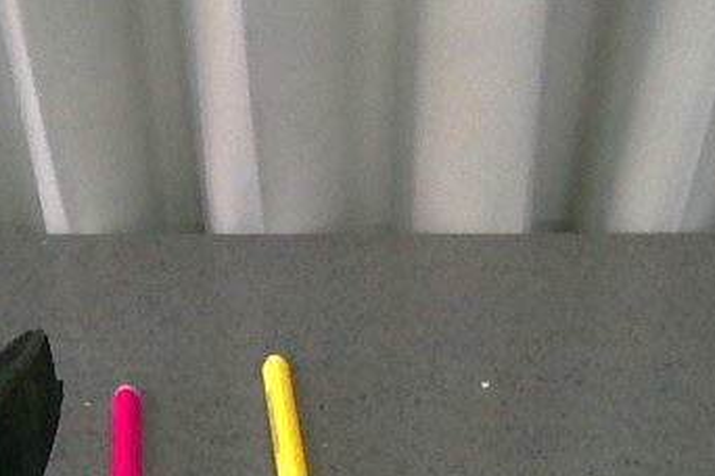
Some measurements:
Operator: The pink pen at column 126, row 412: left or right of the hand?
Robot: left
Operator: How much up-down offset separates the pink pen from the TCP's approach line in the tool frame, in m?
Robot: down by 0.285
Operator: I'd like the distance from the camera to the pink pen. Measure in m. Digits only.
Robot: 0.473
